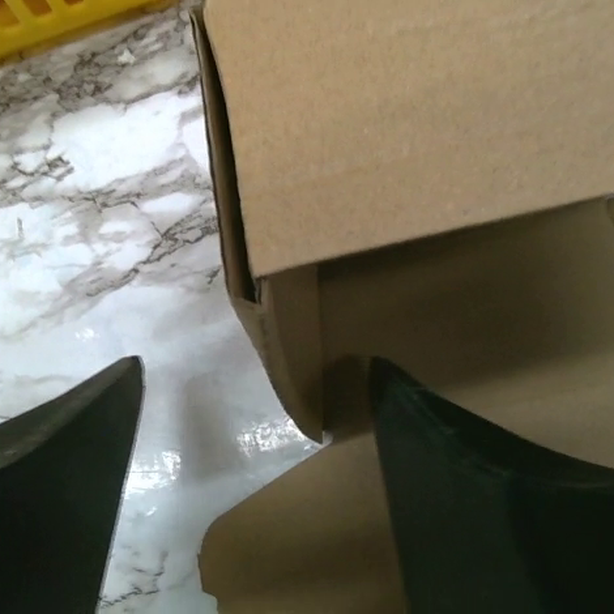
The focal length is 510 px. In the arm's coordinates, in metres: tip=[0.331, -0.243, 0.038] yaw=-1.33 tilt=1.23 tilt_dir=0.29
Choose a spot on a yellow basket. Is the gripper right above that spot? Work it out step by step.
Yellow basket: at (30, 16)
Going straight down, the gripper lands at: (266, 385)
Offset right in the picture ≈ -0.094 m
Offset up in the picture ≈ 0.148 m
Picture right, in the arm's axes = (cos(yaw), sin(yaw)) = (cos(-1.33), sin(-1.33)) = (0.238, -0.971)
Picture up, in the arm's axes = (-sin(yaw), cos(yaw)) = (0.971, 0.238)
Move = offset right × picture right + offset up × picture up = -0.094 × (0.238, -0.971) + 0.148 × (0.971, 0.238) = (0.121, 0.126) m
Goal = tip + move = (0.331, -0.243) + (0.121, 0.126) = (0.452, -0.117) m
Length of the move = √(0.121² + 0.126²) = 0.175 m
Lined up (within 0.02 m)? 0.175 ≥ 0.02, so no
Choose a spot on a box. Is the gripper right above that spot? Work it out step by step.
Box: at (451, 169)
Going straight down, the gripper lands at: (266, 385)
Offset right in the picture ≈ 0.042 m
Offset up in the picture ≈ 0.006 m
Picture right, in the arm's axes = (cos(yaw), sin(yaw)) = (cos(-1.33), sin(-1.33)) = (0.238, -0.971)
Picture up, in the arm's axes = (-sin(yaw), cos(yaw)) = (0.971, 0.238)
Move = offset right × picture right + offset up × picture up = 0.042 × (0.238, -0.971) + 0.006 × (0.971, 0.238) = (0.016, -0.039) m
Goal = tip + move = (0.331, -0.243) + (0.016, -0.039) = (0.347, -0.282) m
Length of the move = √(0.016² + (-0.039)²) = 0.042 m
Lined up (within 0.02 m)? 0.042 ≥ 0.02, so no
